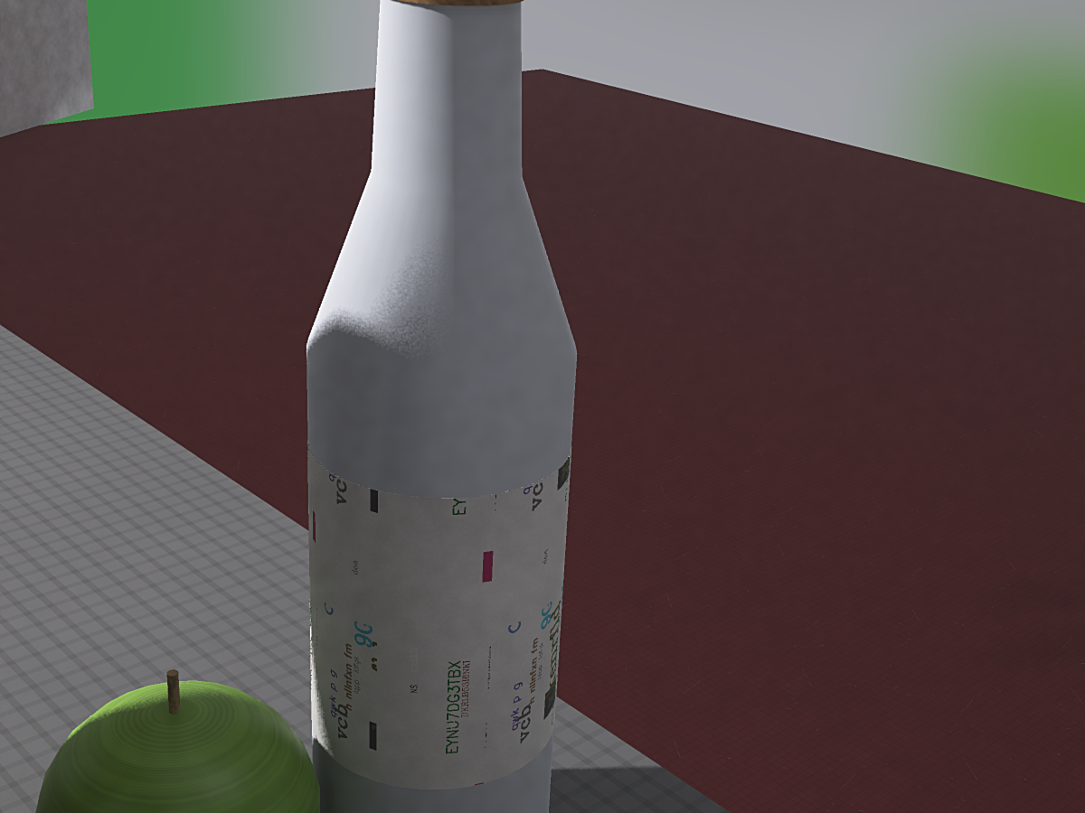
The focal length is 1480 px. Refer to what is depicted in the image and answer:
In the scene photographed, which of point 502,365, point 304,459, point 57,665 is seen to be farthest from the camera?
point 304,459

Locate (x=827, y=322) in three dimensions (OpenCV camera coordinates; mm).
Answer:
(673, -199, 3481)

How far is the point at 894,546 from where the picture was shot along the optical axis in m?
2.450

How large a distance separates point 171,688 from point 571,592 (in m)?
1.949

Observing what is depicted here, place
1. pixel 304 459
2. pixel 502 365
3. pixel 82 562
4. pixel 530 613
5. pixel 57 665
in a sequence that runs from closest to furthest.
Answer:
pixel 502 365 < pixel 530 613 < pixel 57 665 < pixel 82 562 < pixel 304 459

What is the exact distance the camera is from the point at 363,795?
0.345 m

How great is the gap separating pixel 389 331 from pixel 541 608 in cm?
7.7

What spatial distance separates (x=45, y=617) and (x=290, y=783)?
178mm

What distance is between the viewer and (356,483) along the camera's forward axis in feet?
1.032

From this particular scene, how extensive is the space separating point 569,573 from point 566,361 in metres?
2.012

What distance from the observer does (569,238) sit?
4021 mm

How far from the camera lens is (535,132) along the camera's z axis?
521.7 centimetres

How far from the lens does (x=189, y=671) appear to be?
450 mm

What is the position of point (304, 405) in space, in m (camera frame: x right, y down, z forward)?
(-0.464, -0.003, 2.873)

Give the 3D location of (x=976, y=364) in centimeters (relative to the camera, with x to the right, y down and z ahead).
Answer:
(96.1, -9.3, 326.6)

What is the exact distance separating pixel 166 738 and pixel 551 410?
111mm

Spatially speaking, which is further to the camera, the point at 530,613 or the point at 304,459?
the point at 304,459

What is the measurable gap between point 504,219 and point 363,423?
52 mm

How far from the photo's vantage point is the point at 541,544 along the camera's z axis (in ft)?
1.077

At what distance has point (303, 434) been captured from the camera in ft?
9.003

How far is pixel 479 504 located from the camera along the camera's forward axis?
0.313 meters

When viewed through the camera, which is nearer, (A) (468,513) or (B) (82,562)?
(A) (468,513)

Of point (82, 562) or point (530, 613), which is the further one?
point (82, 562)
